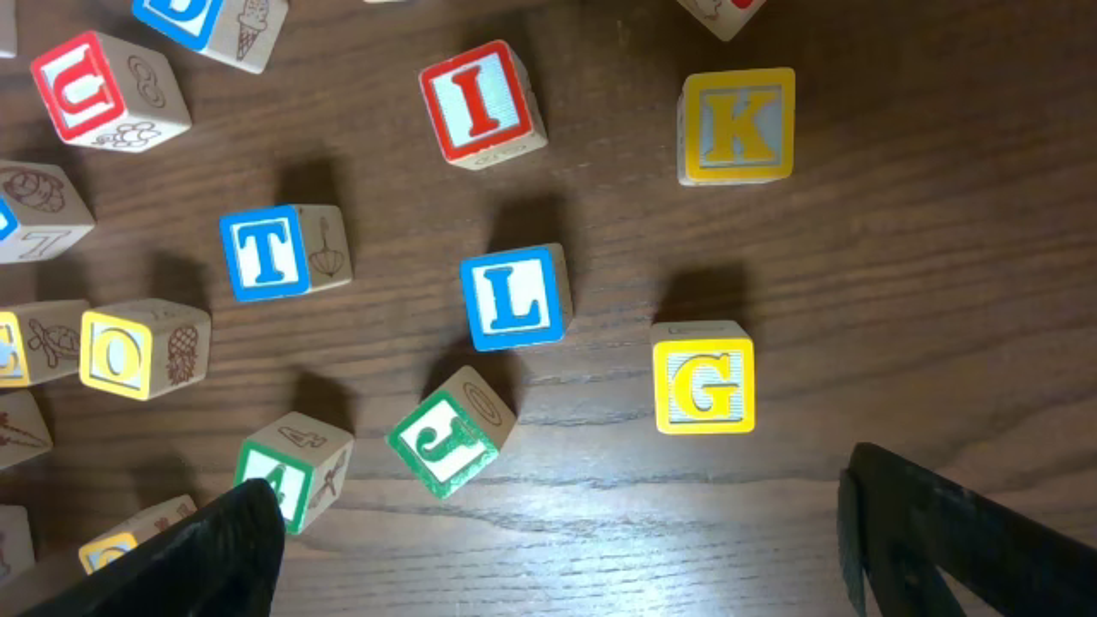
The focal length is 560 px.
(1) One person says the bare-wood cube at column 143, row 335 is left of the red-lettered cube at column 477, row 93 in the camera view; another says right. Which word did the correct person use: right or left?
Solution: left
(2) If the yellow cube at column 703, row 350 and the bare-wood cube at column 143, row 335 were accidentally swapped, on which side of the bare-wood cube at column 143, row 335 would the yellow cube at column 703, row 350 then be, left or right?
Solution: left
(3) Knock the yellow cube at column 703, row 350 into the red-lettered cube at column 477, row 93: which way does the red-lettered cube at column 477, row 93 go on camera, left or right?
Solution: left
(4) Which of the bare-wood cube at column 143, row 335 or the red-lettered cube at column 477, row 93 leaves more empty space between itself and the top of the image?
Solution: the bare-wood cube
